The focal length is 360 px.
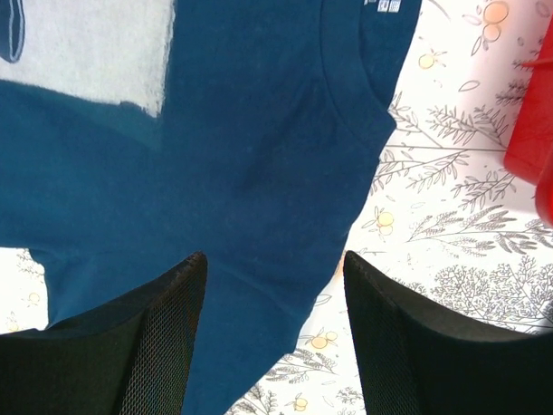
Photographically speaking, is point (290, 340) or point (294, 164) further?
point (290, 340)

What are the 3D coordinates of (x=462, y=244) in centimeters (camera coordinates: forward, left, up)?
(23.5, -12.4, -2.4)

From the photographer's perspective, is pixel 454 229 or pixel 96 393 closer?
pixel 96 393

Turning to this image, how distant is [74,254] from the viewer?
25.1 centimetres

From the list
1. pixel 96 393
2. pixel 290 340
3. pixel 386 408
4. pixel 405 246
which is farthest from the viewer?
pixel 290 340

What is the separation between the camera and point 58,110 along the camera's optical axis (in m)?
0.224

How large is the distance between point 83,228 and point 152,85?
0.110 metres

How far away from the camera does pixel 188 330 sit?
11.8 centimetres

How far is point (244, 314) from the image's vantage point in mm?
260

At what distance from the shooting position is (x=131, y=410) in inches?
2.91

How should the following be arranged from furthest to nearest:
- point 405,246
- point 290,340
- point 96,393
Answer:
point 290,340, point 405,246, point 96,393

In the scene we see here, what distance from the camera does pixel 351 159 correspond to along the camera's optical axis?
0.705ft

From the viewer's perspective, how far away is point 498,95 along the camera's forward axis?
0.206 meters

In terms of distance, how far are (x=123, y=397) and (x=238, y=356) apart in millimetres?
217

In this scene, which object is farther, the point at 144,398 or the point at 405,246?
the point at 405,246

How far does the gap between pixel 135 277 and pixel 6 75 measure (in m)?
0.152

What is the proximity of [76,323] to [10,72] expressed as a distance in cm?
21.8

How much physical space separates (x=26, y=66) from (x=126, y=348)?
0.224m

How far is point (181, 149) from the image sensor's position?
22.7 cm

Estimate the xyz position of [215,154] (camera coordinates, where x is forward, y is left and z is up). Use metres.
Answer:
(0.227, 0.038, 0.034)

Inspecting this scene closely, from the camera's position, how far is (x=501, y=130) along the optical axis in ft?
0.695

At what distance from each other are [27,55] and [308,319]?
251 millimetres

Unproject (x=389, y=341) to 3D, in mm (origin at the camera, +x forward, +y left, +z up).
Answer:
(86, -28, -33)
